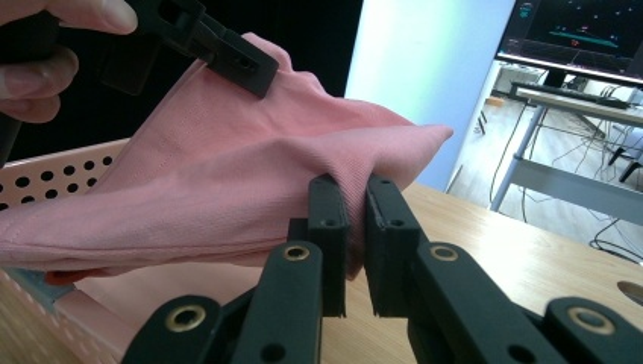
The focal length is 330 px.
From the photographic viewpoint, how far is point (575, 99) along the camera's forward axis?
1352 mm

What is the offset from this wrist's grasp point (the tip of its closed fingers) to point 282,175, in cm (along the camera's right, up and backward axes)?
(-2.2, 1.1, -0.5)

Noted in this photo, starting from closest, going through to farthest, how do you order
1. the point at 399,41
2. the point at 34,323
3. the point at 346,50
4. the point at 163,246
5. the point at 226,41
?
the point at 163,246, the point at 226,41, the point at 34,323, the point at 346,50, the point at 399,41

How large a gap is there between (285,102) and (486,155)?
3.15 meters

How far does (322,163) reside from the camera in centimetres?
10.4

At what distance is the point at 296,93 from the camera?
0.20 metres

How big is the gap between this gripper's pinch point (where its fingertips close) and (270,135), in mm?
91

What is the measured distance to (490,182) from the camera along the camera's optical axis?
2.36 m

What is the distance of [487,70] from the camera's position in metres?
1.49

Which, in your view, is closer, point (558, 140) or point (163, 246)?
point (163, 246)

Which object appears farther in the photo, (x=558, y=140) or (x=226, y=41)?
(x=558, y=140)

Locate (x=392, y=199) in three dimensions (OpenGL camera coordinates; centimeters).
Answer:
(1.9, -0.4, -8.9)

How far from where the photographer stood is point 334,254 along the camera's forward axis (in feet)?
0.26

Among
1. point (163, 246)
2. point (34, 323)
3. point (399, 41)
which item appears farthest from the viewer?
point (399, 41)

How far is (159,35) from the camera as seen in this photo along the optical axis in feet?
0.43

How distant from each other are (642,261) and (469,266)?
7.475ft

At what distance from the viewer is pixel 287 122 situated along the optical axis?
0.636 ft

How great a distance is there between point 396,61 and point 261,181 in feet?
5.31

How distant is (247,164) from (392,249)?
0.240 ft

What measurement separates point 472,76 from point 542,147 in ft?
6.46

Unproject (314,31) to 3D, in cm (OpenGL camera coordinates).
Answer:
(-2.2, 62.5, -135.1)

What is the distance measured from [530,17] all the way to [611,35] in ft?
1.05

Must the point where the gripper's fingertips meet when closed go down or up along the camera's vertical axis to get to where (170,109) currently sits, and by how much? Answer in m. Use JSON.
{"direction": "up", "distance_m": 0.047}

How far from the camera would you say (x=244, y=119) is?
0.613 ft

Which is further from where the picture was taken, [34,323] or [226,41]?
[34,323]

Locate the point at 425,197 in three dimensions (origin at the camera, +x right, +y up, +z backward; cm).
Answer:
(15.7, -2.2, -49.1)

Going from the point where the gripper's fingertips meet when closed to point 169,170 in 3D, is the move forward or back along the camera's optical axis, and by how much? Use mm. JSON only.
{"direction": "forward", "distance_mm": 54}
